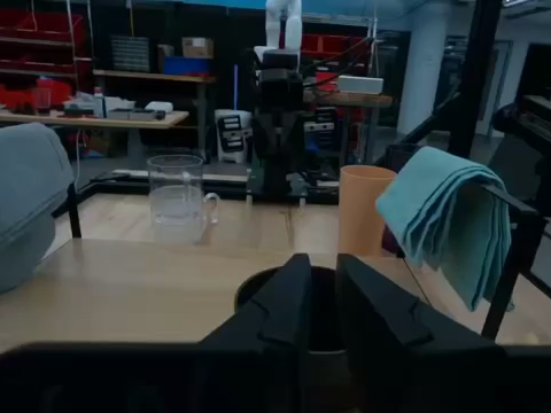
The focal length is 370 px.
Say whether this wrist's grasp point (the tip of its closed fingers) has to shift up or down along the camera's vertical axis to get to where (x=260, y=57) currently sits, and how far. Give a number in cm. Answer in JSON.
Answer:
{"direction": "up", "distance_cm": 27.1}

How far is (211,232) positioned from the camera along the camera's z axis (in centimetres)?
61.1

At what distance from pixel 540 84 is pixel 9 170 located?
5.796 m

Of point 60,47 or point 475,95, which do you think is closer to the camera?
point 475,95

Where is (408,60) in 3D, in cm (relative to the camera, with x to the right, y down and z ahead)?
(177.7, -196.0, 488.2)

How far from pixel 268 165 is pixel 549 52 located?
5.437 metres

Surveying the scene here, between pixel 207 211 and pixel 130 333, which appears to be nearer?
pixel 130 333

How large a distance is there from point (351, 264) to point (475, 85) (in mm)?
729

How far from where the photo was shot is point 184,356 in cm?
3.5

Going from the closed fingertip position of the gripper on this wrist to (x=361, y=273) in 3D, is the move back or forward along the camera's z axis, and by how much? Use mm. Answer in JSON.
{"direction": "back", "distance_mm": 20}

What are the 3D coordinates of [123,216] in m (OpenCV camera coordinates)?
(-0.263, 0.017, 0.656)

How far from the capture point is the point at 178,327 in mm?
320

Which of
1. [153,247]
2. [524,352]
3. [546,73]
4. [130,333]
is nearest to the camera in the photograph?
[524,352]

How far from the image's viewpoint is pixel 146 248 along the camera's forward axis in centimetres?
45.2

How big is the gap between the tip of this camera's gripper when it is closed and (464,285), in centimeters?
27.2

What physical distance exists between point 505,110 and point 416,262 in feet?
2.738

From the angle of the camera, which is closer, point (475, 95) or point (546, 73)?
point (475, 95)

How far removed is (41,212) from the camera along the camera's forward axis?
1.125ft

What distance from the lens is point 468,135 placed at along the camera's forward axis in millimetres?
714

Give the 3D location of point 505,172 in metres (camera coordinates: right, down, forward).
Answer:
(0.678, -0.100, 1.054)

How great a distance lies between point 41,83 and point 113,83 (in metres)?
2.350

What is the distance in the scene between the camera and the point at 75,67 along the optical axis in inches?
184.76

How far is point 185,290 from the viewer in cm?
37.4

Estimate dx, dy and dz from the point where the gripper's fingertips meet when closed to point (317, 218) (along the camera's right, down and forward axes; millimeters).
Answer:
(63, 3, 583)

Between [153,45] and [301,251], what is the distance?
193.24 inches

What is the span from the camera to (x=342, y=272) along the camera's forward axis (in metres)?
0.094

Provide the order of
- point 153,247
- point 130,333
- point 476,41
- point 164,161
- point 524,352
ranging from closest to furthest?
point 524,352 → point 130,333 → point 153,247 → point 164,161 → point 476,41
